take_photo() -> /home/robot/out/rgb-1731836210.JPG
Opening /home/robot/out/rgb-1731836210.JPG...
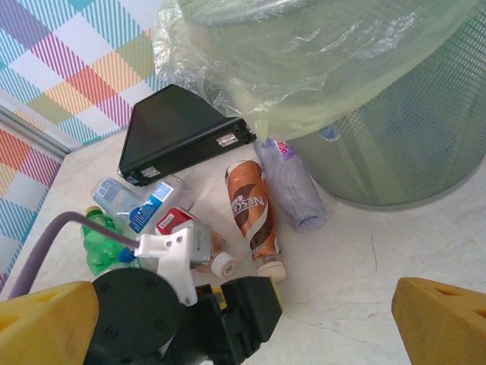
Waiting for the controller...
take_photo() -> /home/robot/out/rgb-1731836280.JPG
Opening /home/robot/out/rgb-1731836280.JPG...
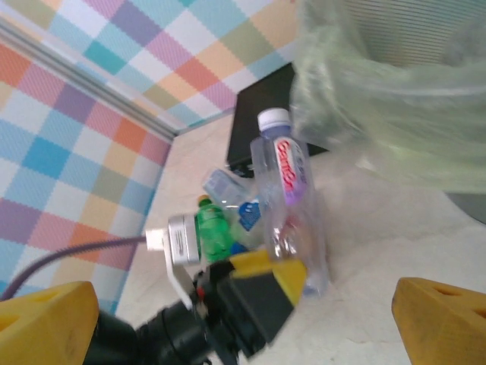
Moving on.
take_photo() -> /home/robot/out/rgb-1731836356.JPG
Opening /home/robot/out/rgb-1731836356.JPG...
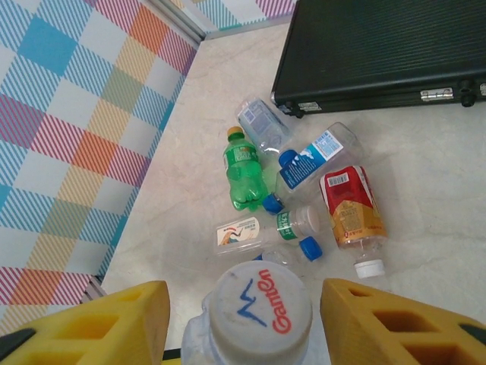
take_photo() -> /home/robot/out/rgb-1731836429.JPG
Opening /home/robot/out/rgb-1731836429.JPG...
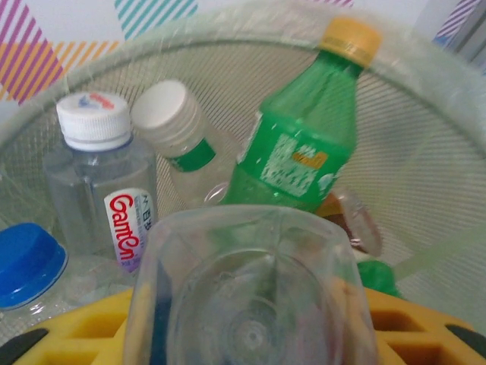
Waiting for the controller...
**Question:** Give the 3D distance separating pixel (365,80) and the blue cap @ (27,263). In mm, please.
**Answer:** 198mm.

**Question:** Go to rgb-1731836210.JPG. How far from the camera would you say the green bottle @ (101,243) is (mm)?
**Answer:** 499mm.

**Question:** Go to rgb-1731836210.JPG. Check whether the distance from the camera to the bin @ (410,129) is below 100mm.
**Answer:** No.

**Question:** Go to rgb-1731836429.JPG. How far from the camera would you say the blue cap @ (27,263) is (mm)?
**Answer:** 117mm.

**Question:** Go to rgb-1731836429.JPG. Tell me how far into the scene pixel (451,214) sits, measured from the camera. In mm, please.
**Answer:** 169mm.

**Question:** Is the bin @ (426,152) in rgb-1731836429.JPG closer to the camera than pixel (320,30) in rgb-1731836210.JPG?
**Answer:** No.

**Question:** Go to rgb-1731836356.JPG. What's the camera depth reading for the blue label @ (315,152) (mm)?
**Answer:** 408mm.

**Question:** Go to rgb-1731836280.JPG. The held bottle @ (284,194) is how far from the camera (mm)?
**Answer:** 272mm.

